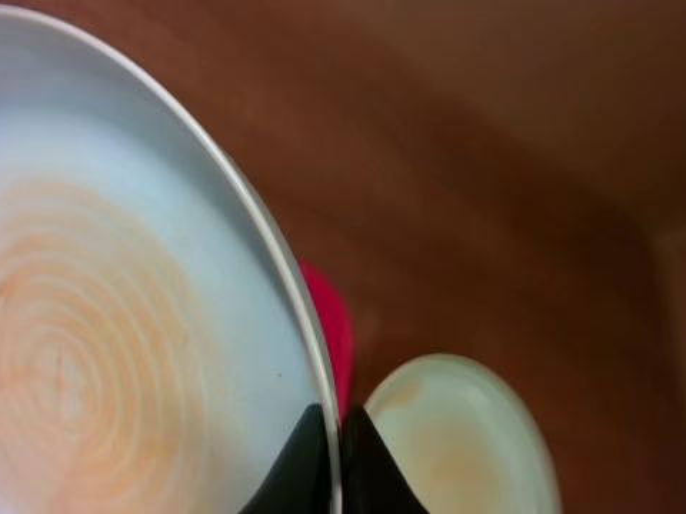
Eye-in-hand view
Input: The spot at column 310, row 80 — depth, in cm? Digits only.
Output: 40.7
Input: How far is the spot at column 453, row 373 from where the picture was taken, in cm? Digits only.
Output: 36.4
Input: quick q: the spot at column 378, row 343 farther from cam than the spot at column 633, row 386?
Output: No.
